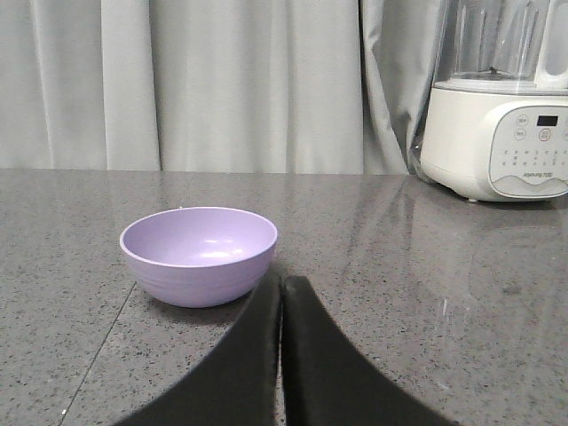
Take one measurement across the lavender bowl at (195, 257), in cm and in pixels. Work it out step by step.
Physical size ≈ 11.5 cm
Edges: (126, 261), (272, 253)
Apparent size = √((272 - 126)² + (261 - 253)²) = 146 px
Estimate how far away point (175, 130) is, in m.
0.817
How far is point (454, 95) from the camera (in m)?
0.683
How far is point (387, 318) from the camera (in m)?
0.377
